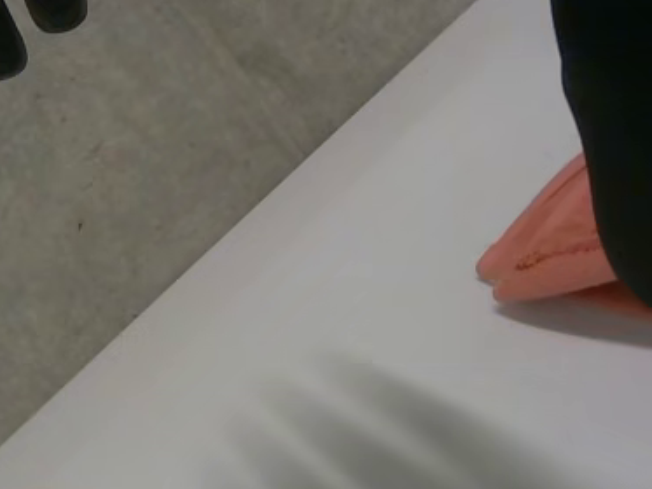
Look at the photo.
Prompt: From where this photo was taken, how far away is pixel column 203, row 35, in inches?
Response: roughly 25.5 in

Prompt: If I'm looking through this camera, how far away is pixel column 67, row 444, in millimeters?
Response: roughly 483 mm

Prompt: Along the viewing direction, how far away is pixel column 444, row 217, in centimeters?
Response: roughly 41.9 cm

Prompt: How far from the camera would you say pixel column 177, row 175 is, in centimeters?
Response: roughly 64.7 cm

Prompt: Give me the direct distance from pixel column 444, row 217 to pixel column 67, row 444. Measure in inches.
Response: roughly 12.2 in

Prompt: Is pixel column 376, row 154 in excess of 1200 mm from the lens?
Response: no

